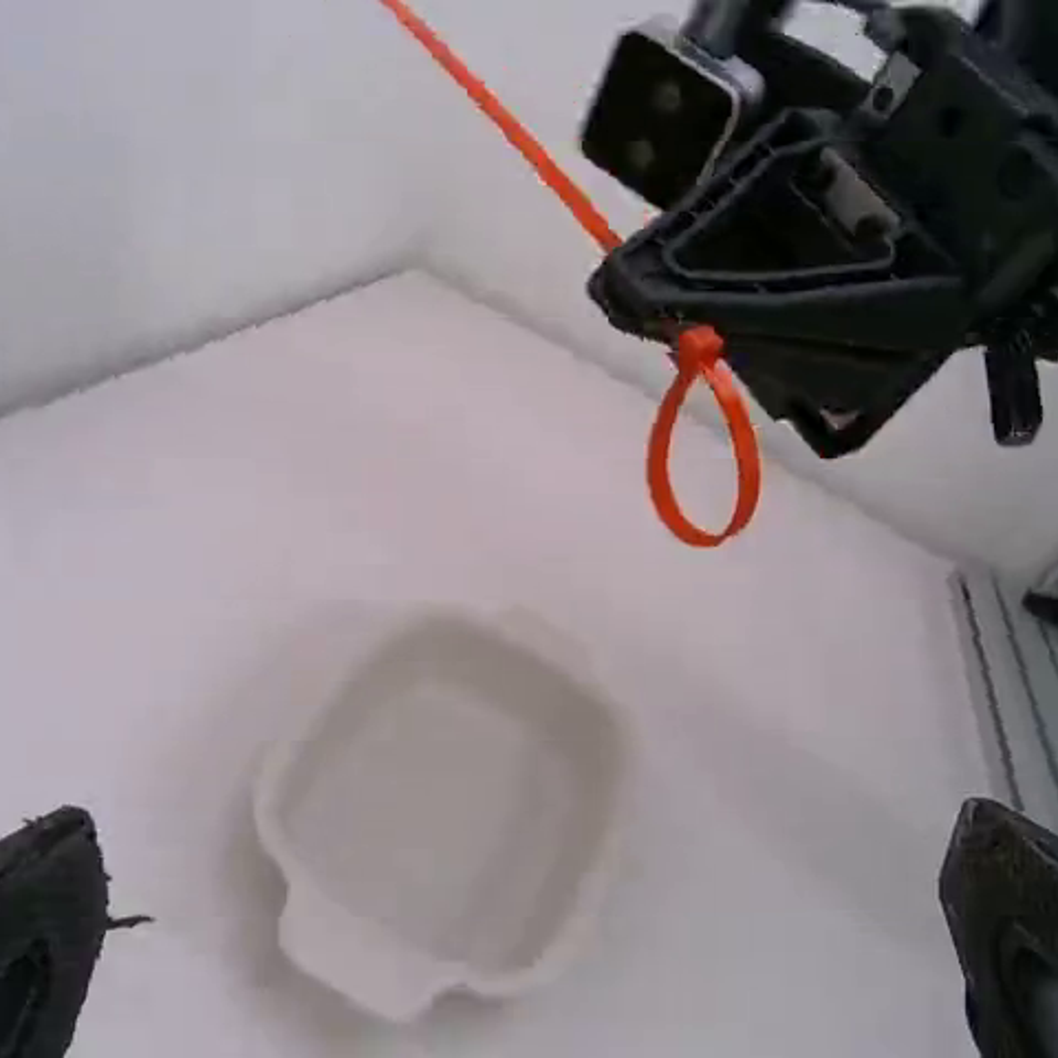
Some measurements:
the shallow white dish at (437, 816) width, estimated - 5.7 in.
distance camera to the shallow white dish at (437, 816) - 15.7 in.
